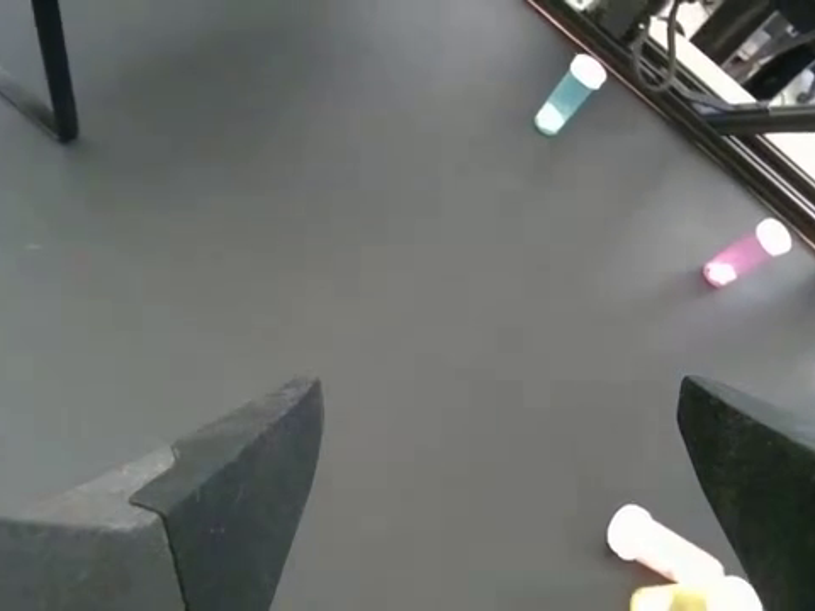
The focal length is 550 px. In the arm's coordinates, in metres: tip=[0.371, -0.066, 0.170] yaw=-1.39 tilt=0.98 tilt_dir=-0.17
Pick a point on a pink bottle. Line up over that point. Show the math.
Pink bottle: pixel (764, 245)
Going straight down, the gripper lands at: (292, 537)
Offset right in the picture ≈ 0.307 m
Offset up in the picture ≈ 0.216 m
Picture right, in the arm's axes = (cos(yaw), sin(yaw)) = (cos(-1.39), sin(-1.39)) = (0.180, -0.984)
Picture up, in the arm's axes = (-sin(yaw), cos(yaw)) = (0.984, 0.180)
Move = offset right × picture right + offset up × picture up = 0.307 × (0.180, -0.984) + 0.216 × (0.984, 0.180) = (0.268, -0.263) m
New position = tip + move = (0.371, -0.066) + (0.268, -0.263) = (0.639, -0.329) m
Length of the move = √(0.268² + (-0.263)²) = 0.375 m
Lined up before moving (within 0.02 m)? 0.375 ≥ 0.02, so no
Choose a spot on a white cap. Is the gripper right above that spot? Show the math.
White cap: pixel (586, 68)
Going straight down, the gripper lands at: (292, 537)
Offset right in the picture ≈ 0.156 m
Offset up in the picture ≈ 0.332 m
Picture right, in the arm's axes = (cos(yaw), sin(yaw)) = (cos(-1.39), sin(-1.39)) = (0.180, -0.984)
Picture up, in the arm's axes = (-sin(yaw), cos(yaw)) = (0.984, 0.180)
Move = offset right × picture right + offset up × picture up = 0.156 × (0.180, -0.984) + 0.332 × (0.984, 0.180) = (0.355, -0.094) m
New position = tip + move = (0.371, -0.066) + (0.355, -0.094) = (0.726, -0.160) m
Length of the move = √(0.355² + (-0.094)²) = 0.367 m
Lined up (within 0.02 m)? 0.367 ≥ 0.02, so no
